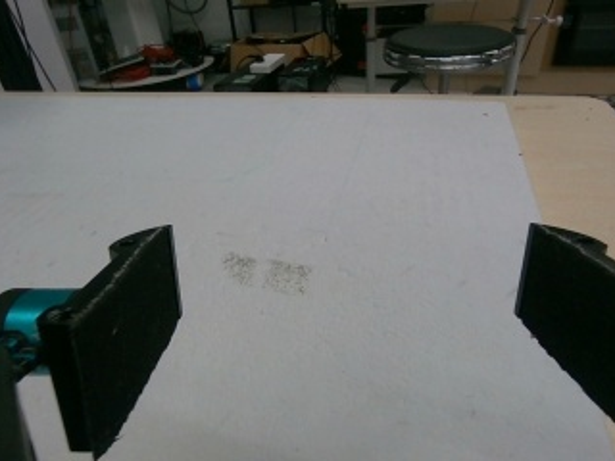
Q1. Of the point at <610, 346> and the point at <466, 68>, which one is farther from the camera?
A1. The point at <466, 68>

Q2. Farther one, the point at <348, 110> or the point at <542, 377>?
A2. The point at <348, 110>

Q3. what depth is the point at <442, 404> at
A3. 15 centimeters

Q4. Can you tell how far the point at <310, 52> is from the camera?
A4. 250 centimeters

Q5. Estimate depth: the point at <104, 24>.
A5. 260 centimeters

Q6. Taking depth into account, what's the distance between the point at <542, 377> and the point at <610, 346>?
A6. 10 centimeters

